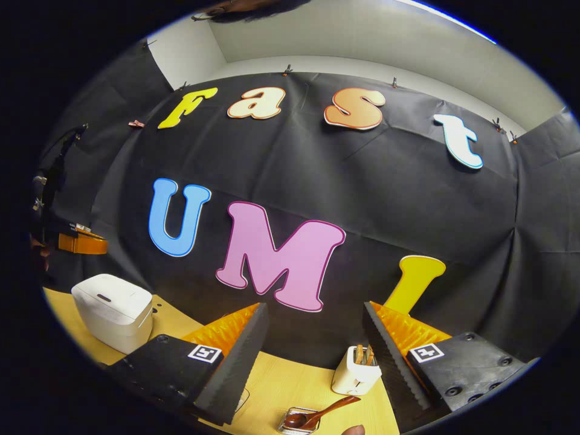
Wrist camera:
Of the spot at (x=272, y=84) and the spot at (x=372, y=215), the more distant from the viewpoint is the spot at (x=272, y=84).
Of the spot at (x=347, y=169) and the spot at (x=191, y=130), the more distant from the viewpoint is the spot at (x=191, y=130).
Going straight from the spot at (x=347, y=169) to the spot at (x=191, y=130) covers 64 cm.
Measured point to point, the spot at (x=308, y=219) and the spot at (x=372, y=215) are 18 cm apart.
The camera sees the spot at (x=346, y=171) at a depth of 53 cm.
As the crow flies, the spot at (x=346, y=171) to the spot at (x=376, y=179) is 9 cm.
